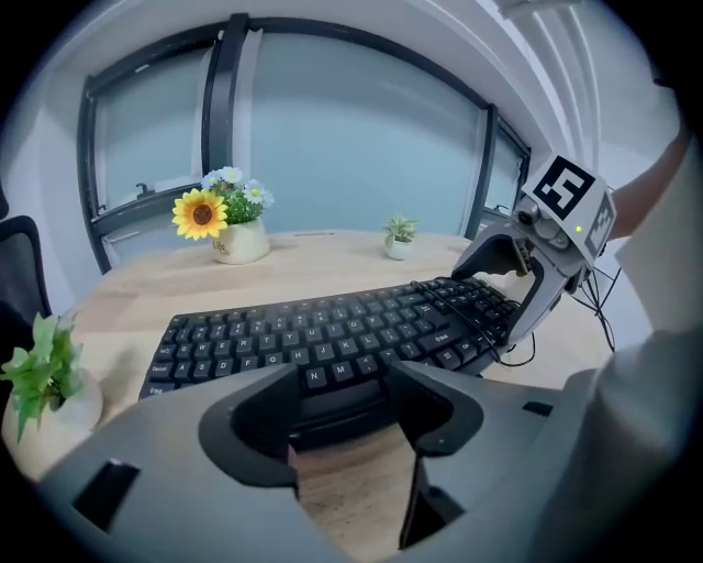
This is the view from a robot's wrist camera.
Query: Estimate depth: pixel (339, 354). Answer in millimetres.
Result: 118 mm.
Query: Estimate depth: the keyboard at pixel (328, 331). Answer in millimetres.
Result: 136 mm.
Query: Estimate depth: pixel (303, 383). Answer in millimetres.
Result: 107 mm.
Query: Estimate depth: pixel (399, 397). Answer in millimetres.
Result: 78 mm.
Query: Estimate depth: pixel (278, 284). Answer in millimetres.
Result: 243 mm.
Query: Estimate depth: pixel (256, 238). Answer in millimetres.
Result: 294 mm.
